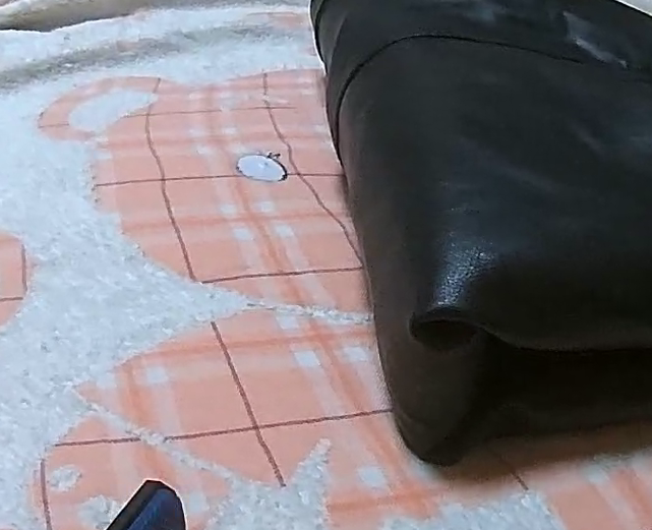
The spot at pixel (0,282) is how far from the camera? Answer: 0.250 meters
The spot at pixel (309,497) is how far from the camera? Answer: 0.188 meters
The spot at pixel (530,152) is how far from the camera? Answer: 0.195 meters
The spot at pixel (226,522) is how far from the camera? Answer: 0.179 meters
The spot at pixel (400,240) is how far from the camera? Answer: 0.181 meters
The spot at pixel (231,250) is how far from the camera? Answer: 0.278 meters
